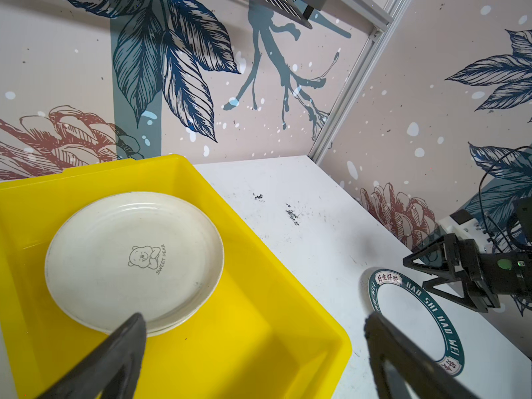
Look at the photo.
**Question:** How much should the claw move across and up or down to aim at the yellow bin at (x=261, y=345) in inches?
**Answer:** Right: 0.5 inches; down: 8.6 inches

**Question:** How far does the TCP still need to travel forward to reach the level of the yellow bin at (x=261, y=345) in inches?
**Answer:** 4.9 inches

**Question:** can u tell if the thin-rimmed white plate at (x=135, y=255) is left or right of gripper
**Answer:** Left

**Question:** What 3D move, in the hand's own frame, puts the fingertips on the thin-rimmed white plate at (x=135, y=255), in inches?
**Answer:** Left: 6.2 inches; down: 4.5 inches; forward: 6.9 inches

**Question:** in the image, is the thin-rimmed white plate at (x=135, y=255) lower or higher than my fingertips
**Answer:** Higher

